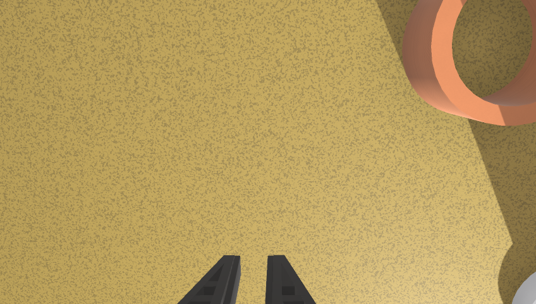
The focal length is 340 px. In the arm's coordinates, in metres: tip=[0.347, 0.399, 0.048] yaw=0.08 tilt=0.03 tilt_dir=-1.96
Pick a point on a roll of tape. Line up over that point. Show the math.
Roll of tape: pixel (442, 75)
Spot straight below the gripper: (268, 167)
Offset right in the picture ≈ 0.103 m
Offset up in the picture ≈ 0.067 m
Picture right, in the arm's axes = (cos(yaw), sin(yaw)) = (cos(0.08), sin(0.08)) = (0.997, 0.080)
Picture up, in the arm's axes = (-sin(yaw), cos(yaw)) = (-0.080, 0.997)
Move = offset right × picture right + offset up × picture up = 0.103 × (0.997, 0.080) + 0.067 × (-0.080, 0.997) = (0.097, 0.075) m
Goal = tip + move = (0.347, 0.399) + (0.097, 0.075) = (0.444, 0.474) m
Length of the move = √(0.097² + 0.075²) = 0.123 m
Already lined up (within 0.02 m)? 0.123 ≥ 0.02, so no
